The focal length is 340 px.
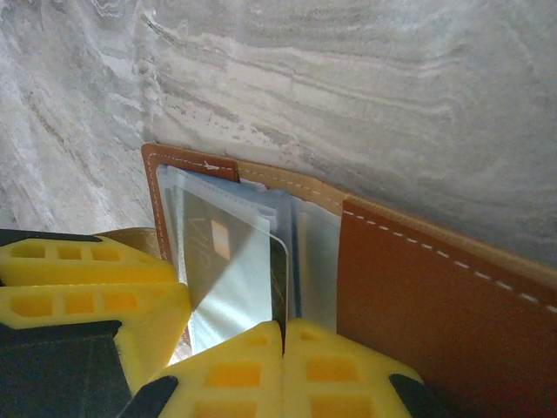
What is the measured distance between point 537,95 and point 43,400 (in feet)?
0.427

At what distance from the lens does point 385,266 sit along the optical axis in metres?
0.068

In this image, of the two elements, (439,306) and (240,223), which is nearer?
(439,306)

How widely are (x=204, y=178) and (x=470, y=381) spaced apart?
8.4 cm

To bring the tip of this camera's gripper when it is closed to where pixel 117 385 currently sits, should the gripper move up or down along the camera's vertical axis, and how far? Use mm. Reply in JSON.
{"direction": "down", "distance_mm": 18}

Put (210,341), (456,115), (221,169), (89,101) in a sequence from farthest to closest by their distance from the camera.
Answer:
1. (89,101)
2. (210,341)
3. (221,169)
4. (456,115)

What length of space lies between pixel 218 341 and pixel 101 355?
0.041 meters

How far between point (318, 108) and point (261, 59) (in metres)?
0.021

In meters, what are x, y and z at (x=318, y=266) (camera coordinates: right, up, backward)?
(0.010, -0.015, -0.086)

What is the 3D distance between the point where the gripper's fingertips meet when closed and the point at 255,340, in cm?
1.6

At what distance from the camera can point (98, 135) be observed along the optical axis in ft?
0.584

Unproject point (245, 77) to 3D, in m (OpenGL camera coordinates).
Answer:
(-0.009, 0.036, -0.092)

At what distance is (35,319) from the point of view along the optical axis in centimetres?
9.2

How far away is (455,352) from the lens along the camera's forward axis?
61 mm

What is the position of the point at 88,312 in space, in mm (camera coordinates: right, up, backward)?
(-61, -33, -107)

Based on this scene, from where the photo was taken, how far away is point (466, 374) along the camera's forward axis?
6.1 centimetres

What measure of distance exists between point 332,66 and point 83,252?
0.115 meters

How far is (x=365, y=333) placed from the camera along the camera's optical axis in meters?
0.076

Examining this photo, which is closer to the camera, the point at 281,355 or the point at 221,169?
the point at 281,355

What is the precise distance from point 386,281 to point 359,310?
12 millimetres

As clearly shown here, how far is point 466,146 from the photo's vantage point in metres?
0.060

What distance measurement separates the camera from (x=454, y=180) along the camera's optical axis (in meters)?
0.063

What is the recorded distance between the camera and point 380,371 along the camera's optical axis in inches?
2.54

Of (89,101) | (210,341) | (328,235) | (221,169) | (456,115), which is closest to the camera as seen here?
(456,115)

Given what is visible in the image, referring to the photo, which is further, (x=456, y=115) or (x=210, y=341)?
(x=210, y=341)

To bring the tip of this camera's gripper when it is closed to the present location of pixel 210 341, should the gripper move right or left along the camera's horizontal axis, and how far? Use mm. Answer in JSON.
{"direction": "left", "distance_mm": 28}

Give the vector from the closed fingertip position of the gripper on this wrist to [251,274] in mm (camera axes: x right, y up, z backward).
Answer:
(-9, 17, -2)
